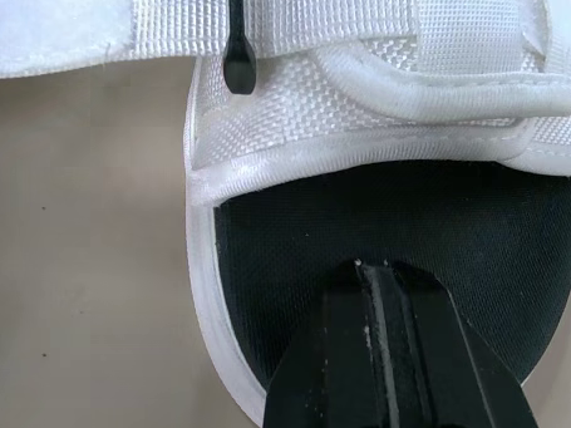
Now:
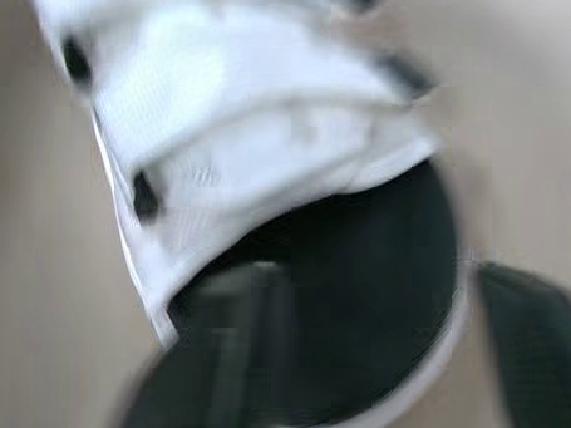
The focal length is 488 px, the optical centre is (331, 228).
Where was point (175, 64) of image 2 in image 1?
out of view
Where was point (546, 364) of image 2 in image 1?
on the gripper
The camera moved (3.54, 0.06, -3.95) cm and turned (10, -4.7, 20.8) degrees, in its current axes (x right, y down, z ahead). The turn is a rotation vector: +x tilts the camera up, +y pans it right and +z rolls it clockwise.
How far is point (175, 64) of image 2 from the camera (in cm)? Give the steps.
Same point in image 1: out of view, so can't triangulate
Estimated depth ≈ 11.4 cm
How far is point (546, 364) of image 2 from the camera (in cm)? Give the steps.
Same point in image 1: it moves with the camera, so can't triangulate
Estimated depth ≈ 7.1 cm
